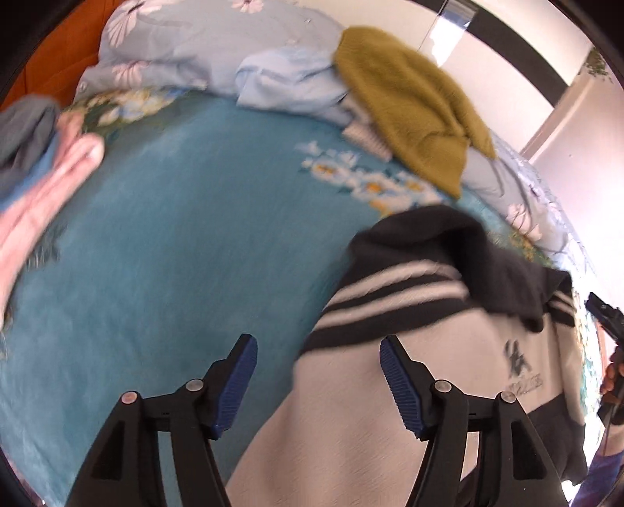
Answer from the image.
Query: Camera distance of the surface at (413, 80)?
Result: ~0.258 m.
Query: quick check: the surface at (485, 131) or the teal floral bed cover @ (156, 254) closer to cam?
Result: The teal floral bed cover @ (156, 254).
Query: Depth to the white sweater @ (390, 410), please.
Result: ~0.105 m.
